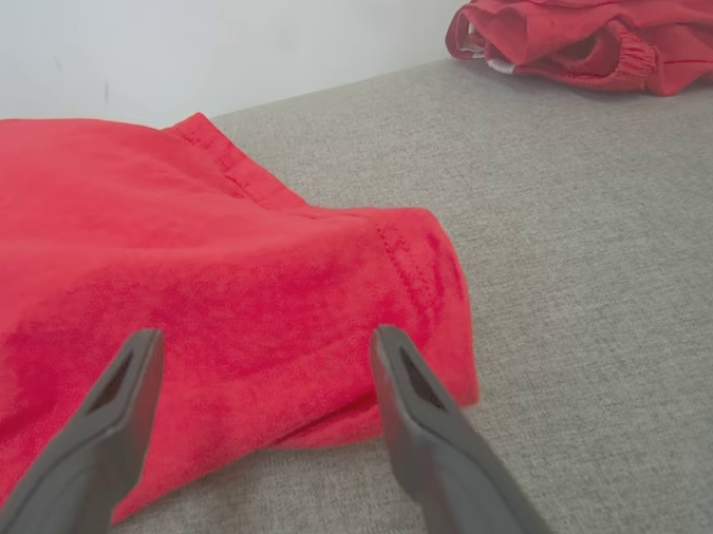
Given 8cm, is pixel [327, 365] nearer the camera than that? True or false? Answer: False.
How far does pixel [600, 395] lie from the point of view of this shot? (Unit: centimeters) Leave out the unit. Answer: 15.6
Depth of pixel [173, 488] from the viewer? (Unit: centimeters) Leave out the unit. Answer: 13.5
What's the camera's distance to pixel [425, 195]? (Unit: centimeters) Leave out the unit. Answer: 24.1
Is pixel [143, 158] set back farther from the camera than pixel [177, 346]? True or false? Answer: True.
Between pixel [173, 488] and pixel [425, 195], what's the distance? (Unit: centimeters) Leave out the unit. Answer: 16.3
